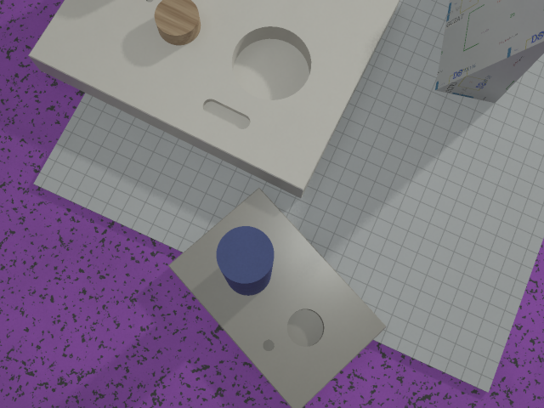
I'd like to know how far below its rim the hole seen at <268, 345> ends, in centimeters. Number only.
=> 0.3
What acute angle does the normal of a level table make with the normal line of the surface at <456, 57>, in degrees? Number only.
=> 67
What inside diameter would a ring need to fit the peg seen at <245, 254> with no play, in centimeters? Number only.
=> 2.5
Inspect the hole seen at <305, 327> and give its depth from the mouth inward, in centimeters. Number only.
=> 0.6
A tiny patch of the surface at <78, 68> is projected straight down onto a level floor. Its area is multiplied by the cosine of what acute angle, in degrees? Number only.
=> 0
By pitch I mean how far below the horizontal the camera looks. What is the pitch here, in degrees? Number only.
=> 77
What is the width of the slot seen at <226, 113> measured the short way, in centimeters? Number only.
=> 0.9
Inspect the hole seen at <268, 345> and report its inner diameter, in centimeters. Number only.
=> 0.6
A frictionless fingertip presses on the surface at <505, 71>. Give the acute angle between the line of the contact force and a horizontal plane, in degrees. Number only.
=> 0
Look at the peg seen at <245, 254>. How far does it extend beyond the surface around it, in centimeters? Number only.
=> 7.0
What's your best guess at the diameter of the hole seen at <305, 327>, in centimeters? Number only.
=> 2.0
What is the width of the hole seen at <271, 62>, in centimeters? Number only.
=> 4.5
